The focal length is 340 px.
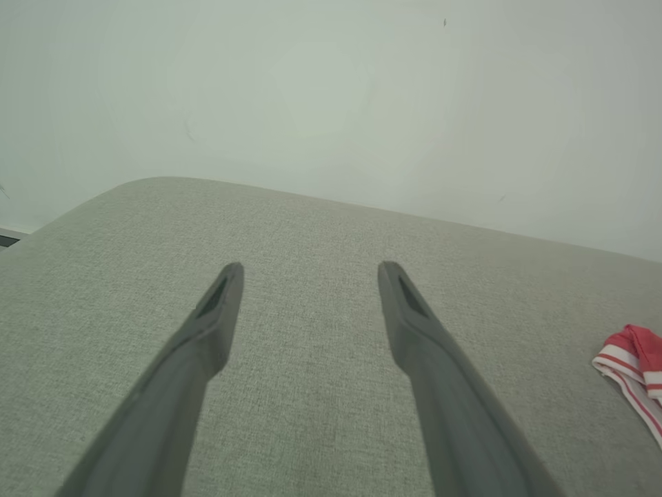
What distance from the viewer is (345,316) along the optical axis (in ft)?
0.841

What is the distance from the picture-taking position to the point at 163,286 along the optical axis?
260 millimetres

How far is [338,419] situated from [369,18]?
552mm

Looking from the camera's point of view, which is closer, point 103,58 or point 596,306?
point 596,306

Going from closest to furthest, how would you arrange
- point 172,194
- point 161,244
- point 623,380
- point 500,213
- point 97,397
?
point 97,397, point 623,380, point 161,244, point 172,194, point 500,213

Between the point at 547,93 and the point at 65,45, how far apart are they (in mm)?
812

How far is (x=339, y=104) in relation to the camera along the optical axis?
57.1cm

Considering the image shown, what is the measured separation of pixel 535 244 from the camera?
0.443 m

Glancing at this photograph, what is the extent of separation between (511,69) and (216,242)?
516mm

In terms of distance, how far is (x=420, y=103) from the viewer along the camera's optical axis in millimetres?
563

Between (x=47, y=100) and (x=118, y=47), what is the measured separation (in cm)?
19.6

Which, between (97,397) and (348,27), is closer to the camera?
(97,397)

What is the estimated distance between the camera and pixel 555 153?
0.585 metres

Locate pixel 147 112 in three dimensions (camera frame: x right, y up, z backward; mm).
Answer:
(-334, 248, -593)

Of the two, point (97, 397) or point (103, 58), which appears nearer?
point (97, 397)

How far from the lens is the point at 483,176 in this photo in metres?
0.612

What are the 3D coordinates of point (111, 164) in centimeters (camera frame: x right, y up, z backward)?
(-44.2, 17.0, -64.4)

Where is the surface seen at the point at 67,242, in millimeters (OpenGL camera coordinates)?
(-254, 6, -301)

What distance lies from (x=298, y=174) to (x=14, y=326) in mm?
490

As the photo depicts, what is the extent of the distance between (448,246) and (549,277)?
0.106 metres

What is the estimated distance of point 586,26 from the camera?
0.500 metres

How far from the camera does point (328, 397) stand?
199mm

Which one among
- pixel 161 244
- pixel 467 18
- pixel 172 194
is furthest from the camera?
pixel 467 18
